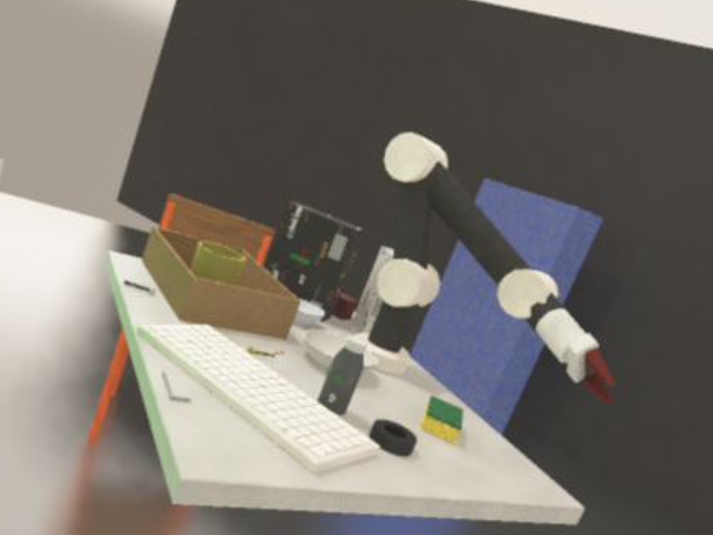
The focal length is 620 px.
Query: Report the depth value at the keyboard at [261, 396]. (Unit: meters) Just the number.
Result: 0.79
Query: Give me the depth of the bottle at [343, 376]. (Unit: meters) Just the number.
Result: 0.85
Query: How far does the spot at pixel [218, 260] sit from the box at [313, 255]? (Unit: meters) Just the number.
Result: 0.27
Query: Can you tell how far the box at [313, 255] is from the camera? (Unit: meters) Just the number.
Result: 1.30
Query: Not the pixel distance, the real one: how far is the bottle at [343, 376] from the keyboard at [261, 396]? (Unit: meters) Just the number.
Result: 0.12
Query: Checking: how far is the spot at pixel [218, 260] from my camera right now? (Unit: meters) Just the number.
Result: 1.07
